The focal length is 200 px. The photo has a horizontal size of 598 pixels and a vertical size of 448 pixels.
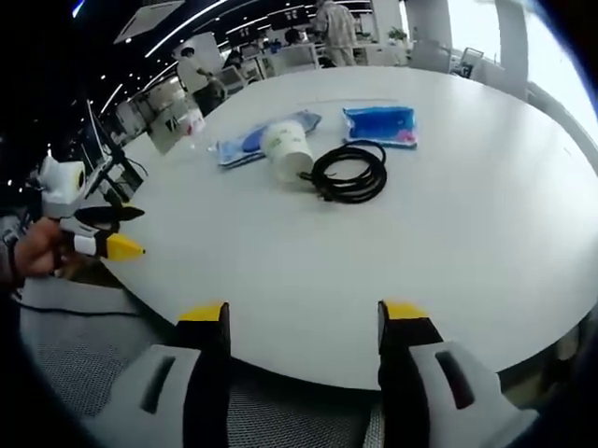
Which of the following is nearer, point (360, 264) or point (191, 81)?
point (360, 264)

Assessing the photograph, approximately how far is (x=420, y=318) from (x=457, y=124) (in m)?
0.436

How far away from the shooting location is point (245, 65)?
2.617 metres

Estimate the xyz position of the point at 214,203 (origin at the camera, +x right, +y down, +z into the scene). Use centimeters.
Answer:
(-13.7, -2.7, 28.7)

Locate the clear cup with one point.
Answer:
(192, 121)

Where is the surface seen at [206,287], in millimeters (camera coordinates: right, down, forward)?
(-109, 76, 199)

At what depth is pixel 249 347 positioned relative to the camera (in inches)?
5.89

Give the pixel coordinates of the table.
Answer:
(448, 215)

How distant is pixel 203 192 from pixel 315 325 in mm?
286

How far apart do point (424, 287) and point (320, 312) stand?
0.321 feet

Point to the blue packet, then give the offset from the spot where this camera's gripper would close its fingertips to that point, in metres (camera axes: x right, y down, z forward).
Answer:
(378, 125), offset (0.119, -0.217, 0.162)

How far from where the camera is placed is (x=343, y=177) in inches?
10.02

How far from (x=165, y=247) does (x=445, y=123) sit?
0.575 meters

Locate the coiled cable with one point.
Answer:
(347, 173)

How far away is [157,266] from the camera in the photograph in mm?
237

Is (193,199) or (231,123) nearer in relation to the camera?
(193,199)

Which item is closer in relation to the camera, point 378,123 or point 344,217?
point 344,217

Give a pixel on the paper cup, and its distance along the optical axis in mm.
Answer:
(288, 147), 237 mm

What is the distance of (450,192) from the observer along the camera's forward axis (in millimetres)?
198

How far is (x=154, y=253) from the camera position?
0.838ft

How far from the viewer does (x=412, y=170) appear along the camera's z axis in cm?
23.6

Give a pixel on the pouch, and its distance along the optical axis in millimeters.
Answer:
[262, 138], 279 millimeters

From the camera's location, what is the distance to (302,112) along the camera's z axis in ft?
1.246
